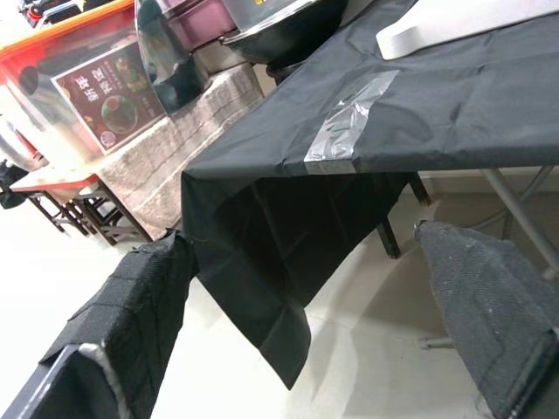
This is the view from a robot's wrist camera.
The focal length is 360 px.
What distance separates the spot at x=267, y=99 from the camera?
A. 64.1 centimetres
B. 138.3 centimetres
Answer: A
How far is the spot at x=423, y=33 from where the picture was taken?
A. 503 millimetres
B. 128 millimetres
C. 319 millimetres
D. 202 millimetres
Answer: A
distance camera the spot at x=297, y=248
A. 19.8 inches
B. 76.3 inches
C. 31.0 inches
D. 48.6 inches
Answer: C
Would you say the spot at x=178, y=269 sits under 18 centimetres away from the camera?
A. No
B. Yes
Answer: B
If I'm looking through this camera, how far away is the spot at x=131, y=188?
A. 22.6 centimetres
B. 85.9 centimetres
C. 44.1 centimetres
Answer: B
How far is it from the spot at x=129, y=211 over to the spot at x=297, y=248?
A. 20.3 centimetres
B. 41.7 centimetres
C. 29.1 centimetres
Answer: B
